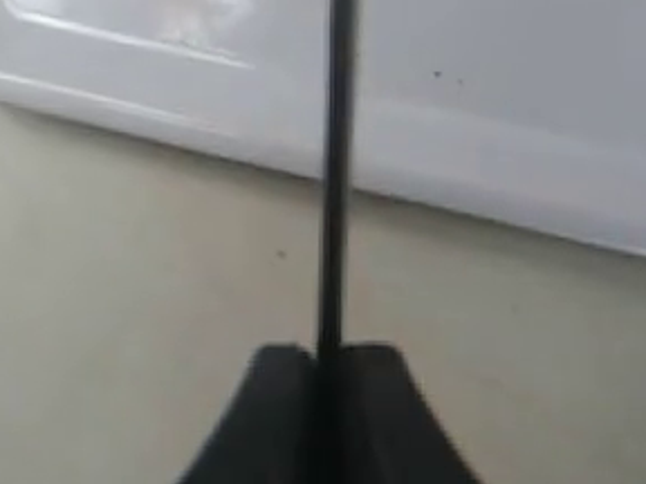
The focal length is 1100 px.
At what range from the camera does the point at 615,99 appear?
0.625 ft

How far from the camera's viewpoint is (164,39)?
21.6 centimetres

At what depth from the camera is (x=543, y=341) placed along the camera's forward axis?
0.635 ft

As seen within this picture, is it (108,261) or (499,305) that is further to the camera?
(108,261)

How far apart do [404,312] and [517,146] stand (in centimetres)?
3.6

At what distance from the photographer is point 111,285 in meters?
0.217

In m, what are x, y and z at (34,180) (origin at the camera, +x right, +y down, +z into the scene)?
(-0.058, -0.012, 0.223)

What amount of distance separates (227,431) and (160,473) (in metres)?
0.119

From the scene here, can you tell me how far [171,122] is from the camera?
0.687ft

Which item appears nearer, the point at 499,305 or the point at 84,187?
the point at 499,305

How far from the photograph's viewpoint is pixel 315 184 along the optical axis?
8.13 inches

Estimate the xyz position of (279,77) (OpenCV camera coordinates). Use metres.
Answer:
(-0.008, -0.031, 0.208)

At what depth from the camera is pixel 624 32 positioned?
0.625 feet

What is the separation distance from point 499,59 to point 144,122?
68mm

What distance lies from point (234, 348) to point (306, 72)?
0.175ft

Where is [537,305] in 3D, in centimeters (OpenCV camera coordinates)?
(3.7, 1.1, 19.4)

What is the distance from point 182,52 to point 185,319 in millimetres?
52

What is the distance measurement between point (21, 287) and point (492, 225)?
0.309ft

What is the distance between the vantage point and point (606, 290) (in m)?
0.191

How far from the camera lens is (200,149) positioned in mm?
207
